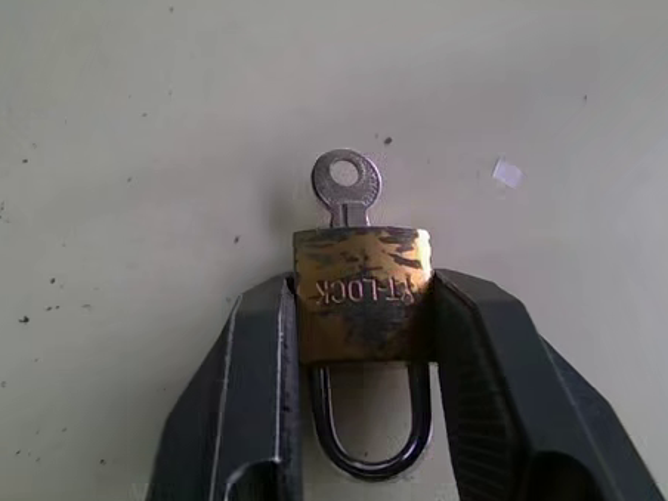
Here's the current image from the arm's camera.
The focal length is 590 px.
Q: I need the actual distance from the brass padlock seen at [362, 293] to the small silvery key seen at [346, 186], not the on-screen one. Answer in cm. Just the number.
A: 2.3
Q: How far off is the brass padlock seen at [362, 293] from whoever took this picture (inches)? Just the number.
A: 3.6
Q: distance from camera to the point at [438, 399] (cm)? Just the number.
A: 9.6
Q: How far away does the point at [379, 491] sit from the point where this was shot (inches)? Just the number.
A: 3.8
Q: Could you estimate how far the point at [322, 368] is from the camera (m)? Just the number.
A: 0.094
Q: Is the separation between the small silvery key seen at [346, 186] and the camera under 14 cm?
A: Yep.
